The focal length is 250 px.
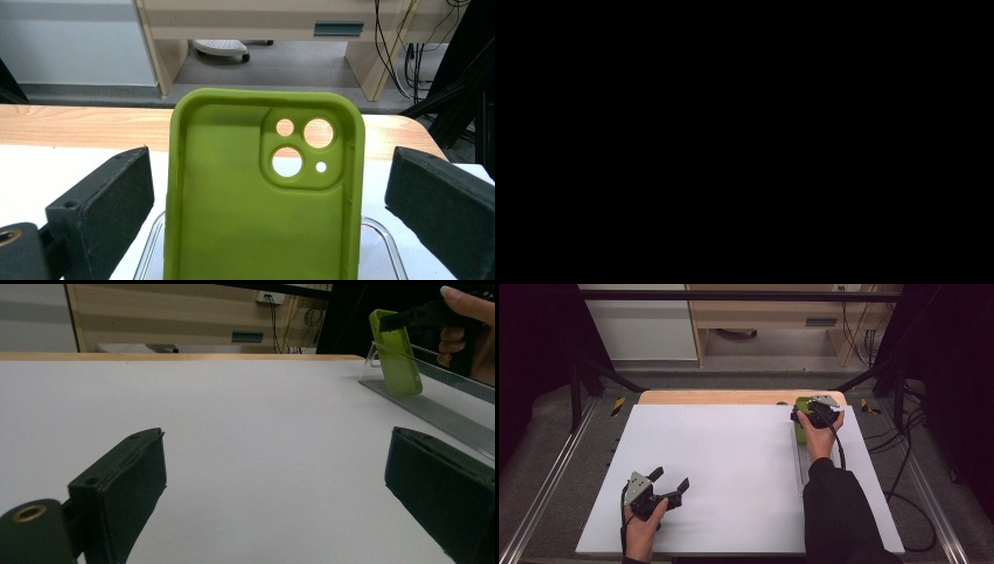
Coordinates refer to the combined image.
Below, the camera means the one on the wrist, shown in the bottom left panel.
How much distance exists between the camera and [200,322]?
1.405 meters

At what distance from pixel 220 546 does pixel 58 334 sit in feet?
4.587

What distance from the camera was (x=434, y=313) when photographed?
1.089ft

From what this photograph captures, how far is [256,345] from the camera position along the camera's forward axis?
64.02 inches

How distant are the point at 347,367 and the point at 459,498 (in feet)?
1.674

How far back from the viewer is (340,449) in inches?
10.45

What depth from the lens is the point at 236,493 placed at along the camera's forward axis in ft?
0.628

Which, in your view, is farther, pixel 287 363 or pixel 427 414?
pixel 287 363

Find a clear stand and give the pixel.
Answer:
(375, 360)

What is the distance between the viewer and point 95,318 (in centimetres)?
119.9

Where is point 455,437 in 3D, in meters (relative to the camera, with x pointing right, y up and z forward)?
(0.277, -0.018, 0.332)

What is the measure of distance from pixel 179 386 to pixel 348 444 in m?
0.217

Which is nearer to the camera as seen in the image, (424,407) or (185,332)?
(424,407)

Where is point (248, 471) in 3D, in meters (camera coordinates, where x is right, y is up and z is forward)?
(0.001, -0.040, 0.214)

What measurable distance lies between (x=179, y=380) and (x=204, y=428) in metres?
0.119

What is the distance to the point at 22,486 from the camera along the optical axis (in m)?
0.166

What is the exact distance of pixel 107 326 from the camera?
1.241 meters

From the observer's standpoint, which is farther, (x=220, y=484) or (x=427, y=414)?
(x=427, y=414)
